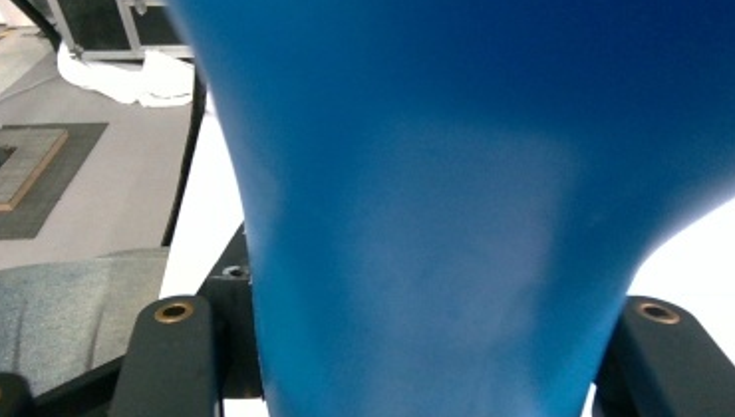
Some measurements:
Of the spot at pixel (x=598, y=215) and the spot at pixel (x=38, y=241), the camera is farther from the spot at pixel (x=38, y=241).
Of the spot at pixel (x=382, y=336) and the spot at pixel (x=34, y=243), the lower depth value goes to the spot at pixel (x=382, y=336).
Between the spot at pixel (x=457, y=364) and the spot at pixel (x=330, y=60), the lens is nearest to the spot at pixel (x=330, y=60).
